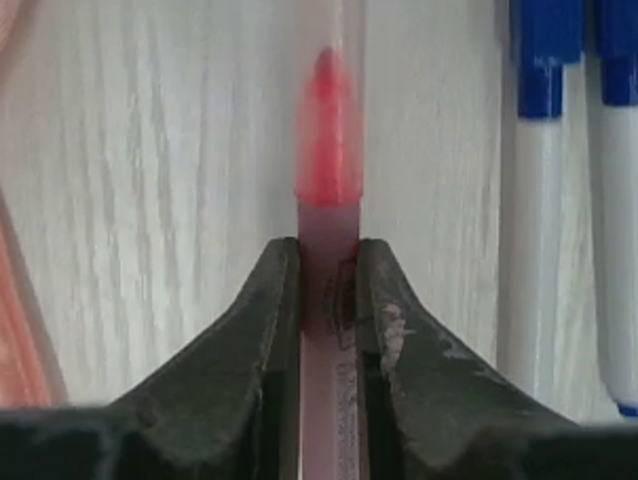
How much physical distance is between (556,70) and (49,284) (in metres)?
0.115

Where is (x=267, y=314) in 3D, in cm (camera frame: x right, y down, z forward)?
(-0.7, 0.9, 10.7)

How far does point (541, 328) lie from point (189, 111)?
0.286ft

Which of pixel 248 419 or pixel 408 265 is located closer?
pixel 248 419

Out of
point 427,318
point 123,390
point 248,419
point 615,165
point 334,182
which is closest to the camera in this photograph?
point 248,419

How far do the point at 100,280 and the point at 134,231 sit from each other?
13mm

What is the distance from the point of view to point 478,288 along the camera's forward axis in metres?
0.181

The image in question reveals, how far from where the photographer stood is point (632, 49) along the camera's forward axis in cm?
15.4

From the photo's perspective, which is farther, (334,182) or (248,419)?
(334,182)

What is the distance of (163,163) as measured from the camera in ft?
0.563

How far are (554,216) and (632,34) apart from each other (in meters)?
0.039

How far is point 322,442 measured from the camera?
145 mm

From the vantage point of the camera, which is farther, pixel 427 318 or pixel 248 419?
pixel 427 318

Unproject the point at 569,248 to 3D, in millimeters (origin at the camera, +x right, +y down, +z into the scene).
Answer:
(54, 2, 177)

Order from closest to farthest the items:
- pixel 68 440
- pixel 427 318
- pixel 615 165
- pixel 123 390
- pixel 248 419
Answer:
1. pixel 68 440
2. pixel 248 419
3. pixel 427 318
4. pixel 615 165
5. pixel 123 390

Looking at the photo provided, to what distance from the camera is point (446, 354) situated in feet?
0.308

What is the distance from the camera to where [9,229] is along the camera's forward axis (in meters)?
0.176

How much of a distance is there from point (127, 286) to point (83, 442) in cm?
14.8

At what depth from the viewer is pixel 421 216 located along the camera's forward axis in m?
0.175

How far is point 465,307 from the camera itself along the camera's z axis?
0.182 meters

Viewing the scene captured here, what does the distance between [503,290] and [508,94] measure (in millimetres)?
43

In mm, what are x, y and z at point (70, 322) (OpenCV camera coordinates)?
(-54, 18, 183)

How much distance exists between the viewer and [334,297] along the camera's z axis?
14.5 centimetres
